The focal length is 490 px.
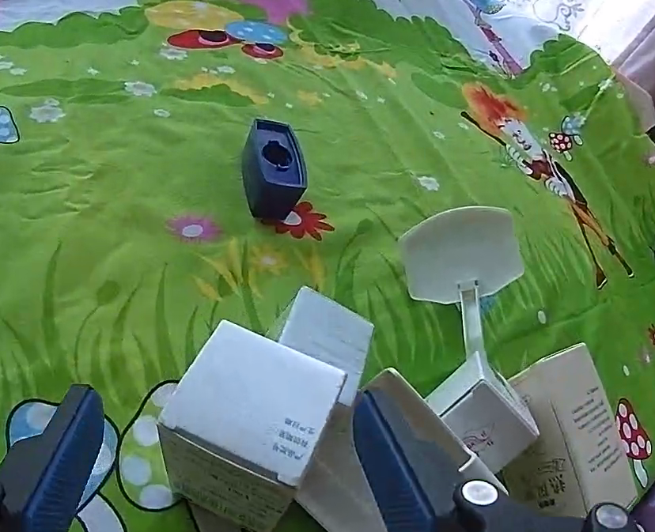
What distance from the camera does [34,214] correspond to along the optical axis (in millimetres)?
197

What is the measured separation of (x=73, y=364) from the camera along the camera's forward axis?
0.171m

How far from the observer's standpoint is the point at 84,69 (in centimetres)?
26.7

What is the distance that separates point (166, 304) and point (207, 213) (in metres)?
0.060

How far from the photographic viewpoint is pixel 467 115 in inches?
18.10

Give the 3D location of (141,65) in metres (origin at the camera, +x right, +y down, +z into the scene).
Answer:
(-0.120, -0.137, 0.291)

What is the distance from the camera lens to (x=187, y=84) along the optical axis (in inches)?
11.78

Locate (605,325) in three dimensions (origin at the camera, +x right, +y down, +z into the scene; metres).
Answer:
(0.242, 0.049, 0.369)

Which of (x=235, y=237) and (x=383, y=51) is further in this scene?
(x=383, y=51)

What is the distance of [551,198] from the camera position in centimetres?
44.7

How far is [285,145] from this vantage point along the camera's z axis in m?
0.263

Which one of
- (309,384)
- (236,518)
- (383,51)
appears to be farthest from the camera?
(383,51)

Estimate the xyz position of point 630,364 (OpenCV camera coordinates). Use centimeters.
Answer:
(27.0, 8.3, 36.2)

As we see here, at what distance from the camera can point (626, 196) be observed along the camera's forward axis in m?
0.500

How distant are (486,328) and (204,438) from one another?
0.718ft

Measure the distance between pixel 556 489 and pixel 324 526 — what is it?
121 mm

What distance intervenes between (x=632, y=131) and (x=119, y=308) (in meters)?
0.587

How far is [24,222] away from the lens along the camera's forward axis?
0.631 feet

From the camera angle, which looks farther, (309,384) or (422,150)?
(422,150)

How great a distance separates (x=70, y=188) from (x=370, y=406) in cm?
18.4

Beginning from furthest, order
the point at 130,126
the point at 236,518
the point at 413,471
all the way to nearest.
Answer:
the point at 130,126 > the point at 236,518 > the point at 413,471

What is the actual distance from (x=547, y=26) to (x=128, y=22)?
0.556 m

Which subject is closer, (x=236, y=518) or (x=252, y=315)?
(x=236, y=518)
